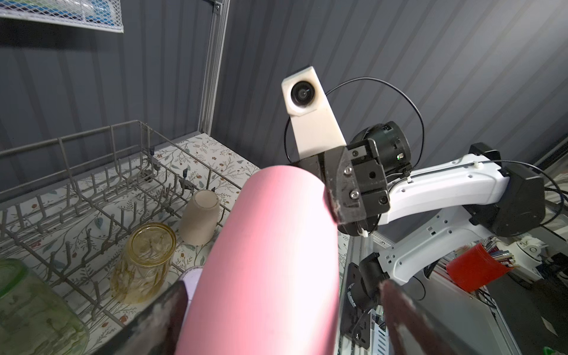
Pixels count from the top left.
For the dish rack at [95, 206] to come early in a sideways sweep across the picture, which side should the sweep start on, right or left?
left
If a grasp were aimed at the exact centre of this view, on which side of the dish rack at [95, 206] would the gripper close, left or right?
right
